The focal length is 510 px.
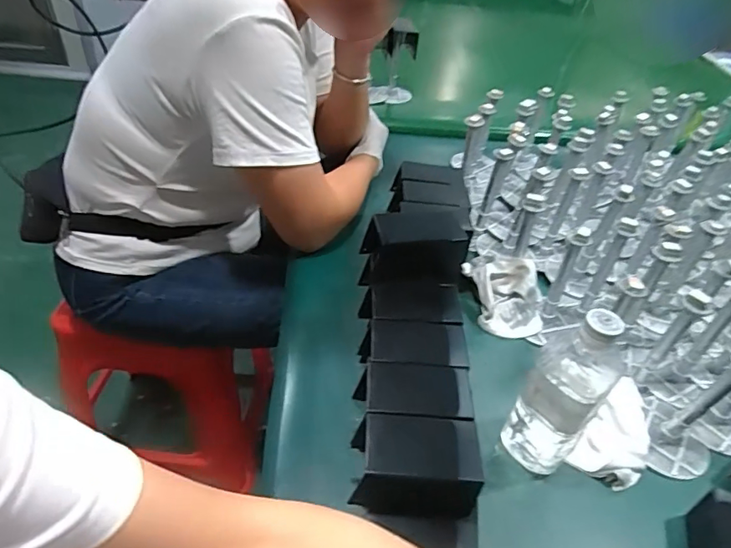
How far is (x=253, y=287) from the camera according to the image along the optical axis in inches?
32.71

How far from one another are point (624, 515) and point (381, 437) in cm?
27.7

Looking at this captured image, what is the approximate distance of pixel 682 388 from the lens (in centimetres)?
63.2

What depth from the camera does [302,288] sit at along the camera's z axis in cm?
69.8

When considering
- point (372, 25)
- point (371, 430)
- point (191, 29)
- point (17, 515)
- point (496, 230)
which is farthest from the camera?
point (496, 230)

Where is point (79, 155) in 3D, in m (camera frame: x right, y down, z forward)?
(-0.417, -0.172, 0.746)

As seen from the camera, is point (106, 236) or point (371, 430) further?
point (106, 236)

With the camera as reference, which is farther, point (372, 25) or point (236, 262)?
point (236, 262)

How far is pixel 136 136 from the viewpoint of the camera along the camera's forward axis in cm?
69.6

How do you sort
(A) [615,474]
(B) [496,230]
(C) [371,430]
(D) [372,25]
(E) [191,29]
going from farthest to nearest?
(B) [496,230] → (D) [372,25] → (E) [191,29] → (A) [615,474] → (C) [371,430]

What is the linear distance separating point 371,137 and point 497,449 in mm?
587

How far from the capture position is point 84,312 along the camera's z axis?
2.660 feet

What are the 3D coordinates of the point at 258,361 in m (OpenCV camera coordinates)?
(-0.306, 0.251, 1.474)

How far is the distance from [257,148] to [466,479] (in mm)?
450

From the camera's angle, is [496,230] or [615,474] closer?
[615,474]

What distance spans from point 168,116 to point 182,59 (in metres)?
0.082

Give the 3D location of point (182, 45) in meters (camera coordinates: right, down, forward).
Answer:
(-0.215, -0.269, 0.603)

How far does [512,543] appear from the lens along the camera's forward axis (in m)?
0.473

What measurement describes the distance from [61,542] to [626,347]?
641 millimetres

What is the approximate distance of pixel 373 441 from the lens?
41.9 centimetres

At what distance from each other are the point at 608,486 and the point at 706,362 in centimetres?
23.9

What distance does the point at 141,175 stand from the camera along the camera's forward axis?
0.713 meters

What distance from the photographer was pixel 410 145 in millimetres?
1152
